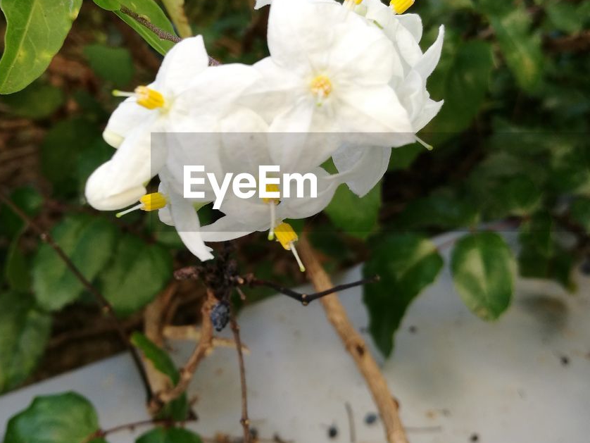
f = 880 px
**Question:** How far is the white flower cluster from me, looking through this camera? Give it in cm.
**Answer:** 15.4 cm

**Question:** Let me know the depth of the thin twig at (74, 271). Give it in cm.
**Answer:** 25.6 cm

